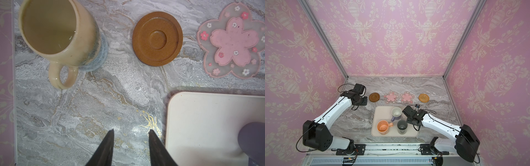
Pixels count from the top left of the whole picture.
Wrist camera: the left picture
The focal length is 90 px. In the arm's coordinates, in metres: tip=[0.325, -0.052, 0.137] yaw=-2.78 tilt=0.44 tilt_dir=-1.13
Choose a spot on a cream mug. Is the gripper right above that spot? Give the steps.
Cream mug: at (48, 27)
Going straight down, the gripper lands at: (132, 102)
Error right in the image ≈ -0.140 m
Error up in the image ≈ 0.135 m
Image right, in the arm's axes = (cos(yaw), sin(yaw)) = (cos(-2.78), sin(-2.78)) = (-0.935, -0.354)
Image up, in the arm's axes = (-sin(yaw), cos(yaw)) = (0.354, -0.935)
Move = error right × image right + error up × image up = -0.140 × (-0.935, -0.354) + 0.135 × (0.354, -0.935) = (0.179, -0.077) m
Target = tip + move = (0.325, -0.052) + (0.179, -0.077) = (0.504, -0.129) m
Distance to move = √(0.179² + (-0.077)²) = 0.195 m
Lined up (within 0.02 m)? 0.195 ≥ 0.02, so no
